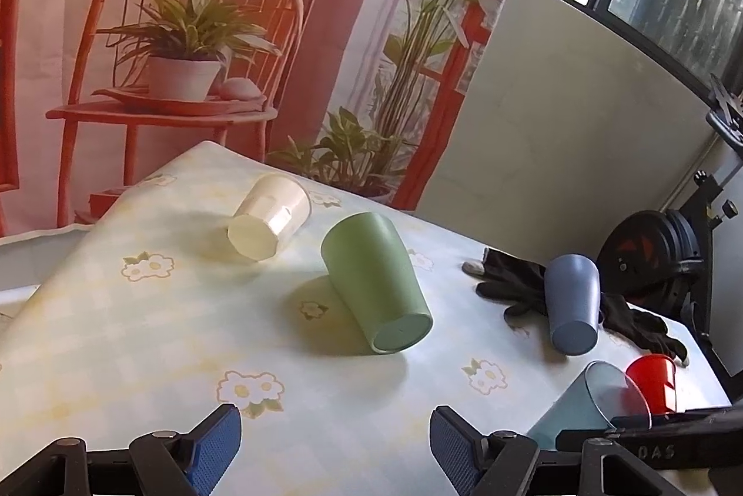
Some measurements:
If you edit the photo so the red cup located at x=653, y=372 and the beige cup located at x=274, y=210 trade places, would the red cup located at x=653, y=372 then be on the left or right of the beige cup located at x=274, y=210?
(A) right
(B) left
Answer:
B
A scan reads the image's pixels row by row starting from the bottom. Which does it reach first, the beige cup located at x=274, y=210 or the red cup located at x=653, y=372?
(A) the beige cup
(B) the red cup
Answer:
B
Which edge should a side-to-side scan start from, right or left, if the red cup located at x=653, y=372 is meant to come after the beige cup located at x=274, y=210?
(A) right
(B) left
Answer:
B
